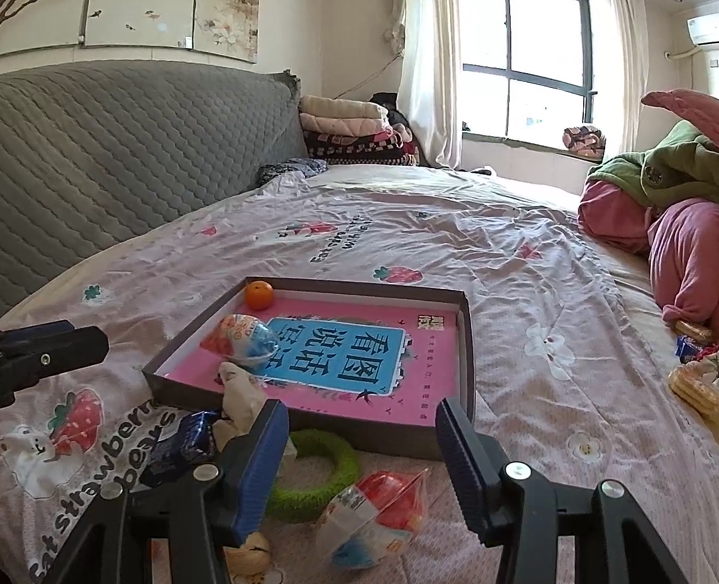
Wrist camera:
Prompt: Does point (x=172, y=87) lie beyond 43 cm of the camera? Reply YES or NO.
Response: YES

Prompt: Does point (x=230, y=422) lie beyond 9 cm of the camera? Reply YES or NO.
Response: YES

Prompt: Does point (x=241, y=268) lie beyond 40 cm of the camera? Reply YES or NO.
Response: YES

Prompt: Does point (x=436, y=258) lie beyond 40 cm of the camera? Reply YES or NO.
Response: YES

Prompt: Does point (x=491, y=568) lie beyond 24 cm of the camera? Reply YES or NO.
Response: NO

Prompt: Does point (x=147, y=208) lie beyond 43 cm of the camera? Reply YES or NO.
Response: YES

